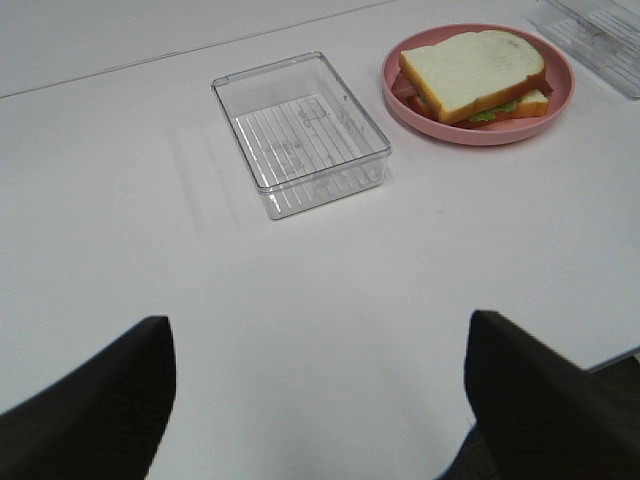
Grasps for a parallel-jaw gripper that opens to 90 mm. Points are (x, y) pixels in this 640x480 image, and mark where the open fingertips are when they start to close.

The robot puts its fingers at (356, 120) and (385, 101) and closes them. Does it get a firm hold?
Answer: No

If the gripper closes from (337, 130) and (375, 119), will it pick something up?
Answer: Yes

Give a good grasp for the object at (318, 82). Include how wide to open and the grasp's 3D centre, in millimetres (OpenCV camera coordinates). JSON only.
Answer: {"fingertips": [[325, 121], [372, 109]], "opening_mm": 55, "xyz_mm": [34, -112, 540]}

